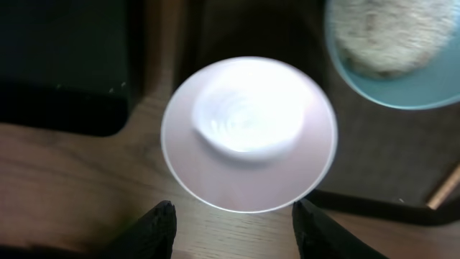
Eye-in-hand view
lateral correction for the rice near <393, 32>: right
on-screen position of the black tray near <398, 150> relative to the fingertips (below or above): above
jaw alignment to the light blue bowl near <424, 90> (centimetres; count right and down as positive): [13.1, -2.8]
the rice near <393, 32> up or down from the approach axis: up
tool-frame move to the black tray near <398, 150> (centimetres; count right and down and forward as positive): [15.1, 3.7, 10.9]
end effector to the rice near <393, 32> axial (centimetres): 10.0
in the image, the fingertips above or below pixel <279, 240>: above
